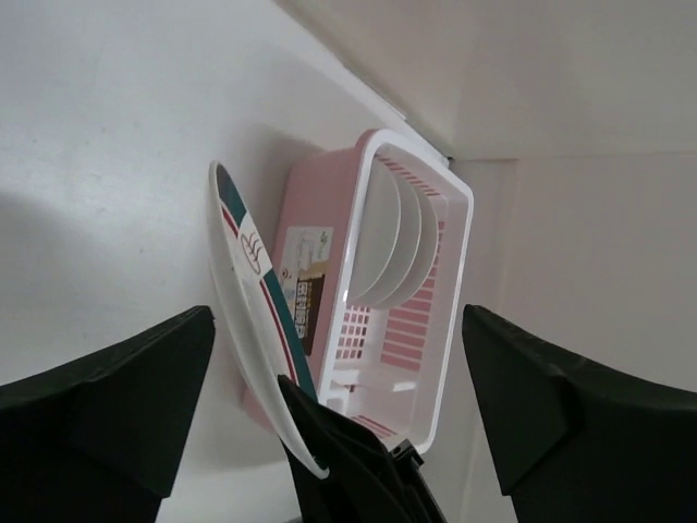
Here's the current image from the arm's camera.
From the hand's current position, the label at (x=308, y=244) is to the left.
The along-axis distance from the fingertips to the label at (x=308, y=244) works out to 10.3 in.
